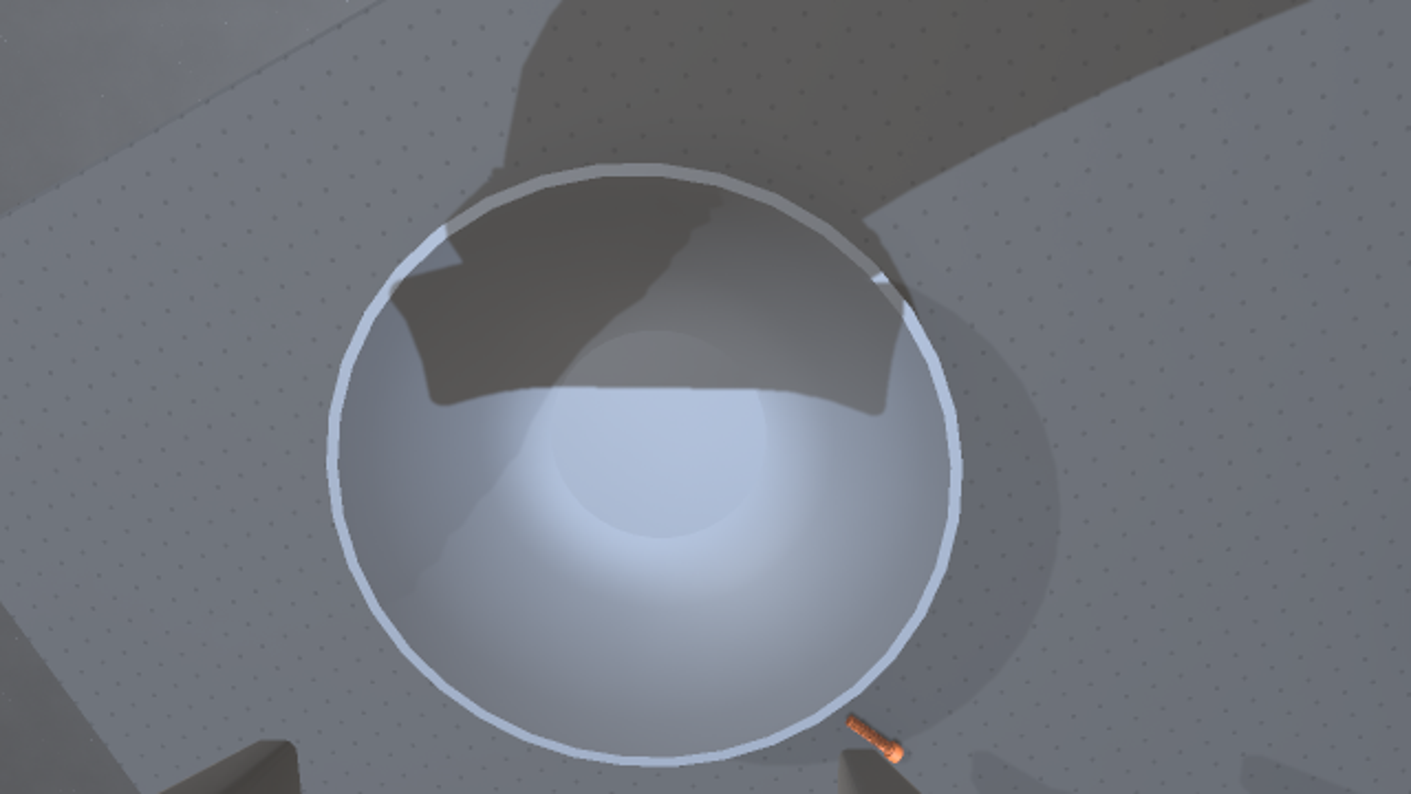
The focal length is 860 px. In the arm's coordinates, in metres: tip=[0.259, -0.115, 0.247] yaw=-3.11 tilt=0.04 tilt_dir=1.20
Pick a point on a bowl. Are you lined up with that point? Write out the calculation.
Bowl: at (644, 464)
Where the gripper would land: (669, 425)
Gap right in the picture ~ -0.007 m
Gap up in the picture ~ -0.014 m
Picture right, in the arm's axes = (cos(yaw), sin(yaw)) = (cos(-3.11), sin(-3.11)) = (-1.000, -0.032)
Picture up, in the arm's axes = (-sin(yaw), cos(yaw)) = (0.032, -1.000)
Move = gap right * picture right + gap up * picture up = -0.007 * (-1.000, -0.032) + (-0.014) * (0.032, -1.000) = (0.007, 0.014) m
New position = tip + move = (0.259, -0.115) + (0.007, 0.014) = (0.266, -0.101) m
Length of the move = sqrt(0.007**2 + 0.014**2) = 0.016 m
Lined up (within 0.02 m)? 0.016 < 0.02, so yes
